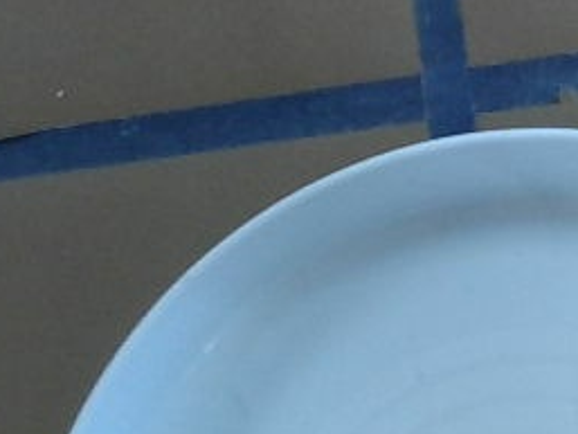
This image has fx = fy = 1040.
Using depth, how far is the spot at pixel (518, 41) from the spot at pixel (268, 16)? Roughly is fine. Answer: Around 6 centimeters.
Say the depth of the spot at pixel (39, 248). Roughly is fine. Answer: It's 24 centimeters away.
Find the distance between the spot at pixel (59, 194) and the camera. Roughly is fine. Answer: It's 24 centimeters away.
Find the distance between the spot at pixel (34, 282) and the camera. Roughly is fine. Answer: 24 centimeters or so.
